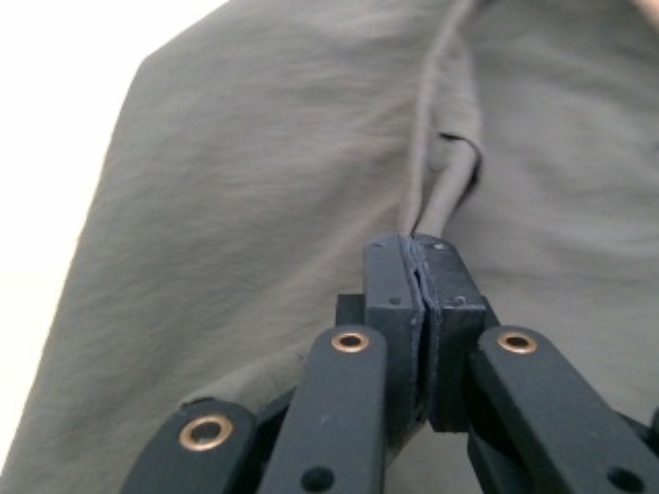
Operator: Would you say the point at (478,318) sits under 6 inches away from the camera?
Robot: Yes
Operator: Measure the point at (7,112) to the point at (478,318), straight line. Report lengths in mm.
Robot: 258 millimetres or so.
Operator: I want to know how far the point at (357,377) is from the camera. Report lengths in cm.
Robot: Its depth is about 6.4 centimetres.
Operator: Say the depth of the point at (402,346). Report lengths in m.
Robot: Estimated at 0.081 metres.
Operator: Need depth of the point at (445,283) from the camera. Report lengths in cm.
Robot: About 8.7 centimetres from the camera.
